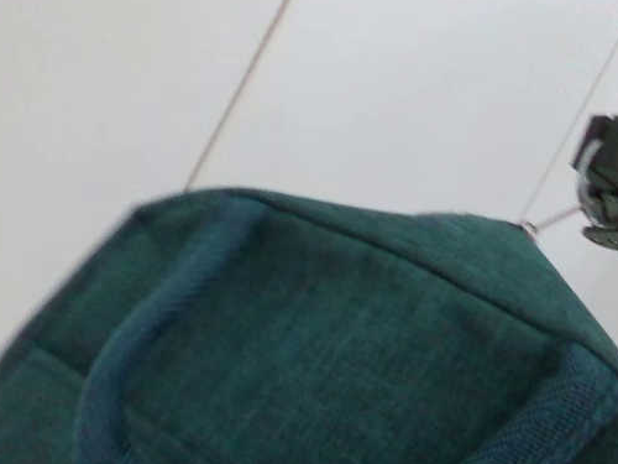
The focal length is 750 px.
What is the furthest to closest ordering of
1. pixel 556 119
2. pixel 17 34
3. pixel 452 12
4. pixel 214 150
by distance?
pixel 556 119 > pixel 452 12 > pixel 214 150 > pixel 17 34

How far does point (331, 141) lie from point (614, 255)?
50.0 centimetres

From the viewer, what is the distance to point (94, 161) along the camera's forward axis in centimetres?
43.4

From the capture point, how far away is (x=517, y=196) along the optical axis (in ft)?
2.360

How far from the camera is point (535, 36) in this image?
0.649 metres

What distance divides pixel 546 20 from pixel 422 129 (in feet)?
0.524

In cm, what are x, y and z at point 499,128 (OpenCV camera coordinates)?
(16.7, -9.1, 66.4)

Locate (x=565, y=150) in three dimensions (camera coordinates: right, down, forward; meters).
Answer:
(0.251, -0.080, 0.744)

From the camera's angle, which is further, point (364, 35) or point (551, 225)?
point (551, 225)

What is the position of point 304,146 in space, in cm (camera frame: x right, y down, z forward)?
(-0.3, -6.0, 52.7)

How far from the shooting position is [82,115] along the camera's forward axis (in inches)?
16.53

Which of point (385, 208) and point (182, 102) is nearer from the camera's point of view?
point (182, 102)

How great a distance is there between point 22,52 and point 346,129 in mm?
235

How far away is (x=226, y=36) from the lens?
46.0cm

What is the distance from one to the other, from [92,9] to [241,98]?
11.1 cm

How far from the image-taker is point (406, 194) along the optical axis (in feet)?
2.021

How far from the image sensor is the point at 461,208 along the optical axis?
0.670 metres

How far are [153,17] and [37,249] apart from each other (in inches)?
5.76

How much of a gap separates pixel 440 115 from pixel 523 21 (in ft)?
0.365

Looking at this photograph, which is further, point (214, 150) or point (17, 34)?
point (214, 150)

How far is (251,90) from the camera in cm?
48.4

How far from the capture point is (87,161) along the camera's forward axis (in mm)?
431

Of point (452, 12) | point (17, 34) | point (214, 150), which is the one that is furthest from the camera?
point (452, 12)
